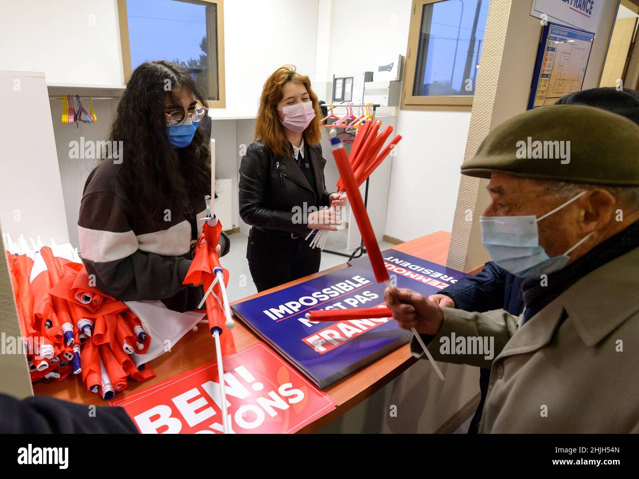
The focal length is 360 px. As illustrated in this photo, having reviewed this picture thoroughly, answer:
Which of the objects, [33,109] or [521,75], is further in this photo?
[33,109]

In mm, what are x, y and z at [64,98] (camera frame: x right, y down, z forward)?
(-2254, -1251, 3173)

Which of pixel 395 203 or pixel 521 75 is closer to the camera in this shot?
pixel 521 75

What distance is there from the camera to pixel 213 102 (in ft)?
14.5

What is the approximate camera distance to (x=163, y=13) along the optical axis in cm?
386

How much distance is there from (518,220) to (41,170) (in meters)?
2.49

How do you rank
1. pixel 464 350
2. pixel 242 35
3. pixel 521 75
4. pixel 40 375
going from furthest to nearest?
pixel 242 35, pixel 521 75, pixel 464 350, pixel 40 375

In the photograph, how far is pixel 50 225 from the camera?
2.17 metres

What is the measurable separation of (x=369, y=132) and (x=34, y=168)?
194 centimetres

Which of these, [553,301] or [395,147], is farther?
[395,147]

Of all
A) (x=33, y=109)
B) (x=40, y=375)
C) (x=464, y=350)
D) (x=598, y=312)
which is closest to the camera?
(x=598, y=312)

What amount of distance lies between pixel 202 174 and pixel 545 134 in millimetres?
1118

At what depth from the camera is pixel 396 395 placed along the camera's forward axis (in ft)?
5.47

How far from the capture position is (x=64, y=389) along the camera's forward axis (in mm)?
959

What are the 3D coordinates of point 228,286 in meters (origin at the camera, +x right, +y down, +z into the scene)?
(-0.93, 0.48, 3.69)

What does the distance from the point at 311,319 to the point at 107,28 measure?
377 cm

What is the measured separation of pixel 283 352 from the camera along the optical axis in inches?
45.9

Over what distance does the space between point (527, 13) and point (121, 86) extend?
347cm

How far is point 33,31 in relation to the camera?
304 cm

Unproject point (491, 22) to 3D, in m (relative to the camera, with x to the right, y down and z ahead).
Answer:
(0.75, -0.95, 1.57)

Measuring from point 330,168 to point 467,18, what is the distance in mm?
2230

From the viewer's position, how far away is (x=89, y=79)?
3442 millimetres

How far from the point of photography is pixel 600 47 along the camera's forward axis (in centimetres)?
234
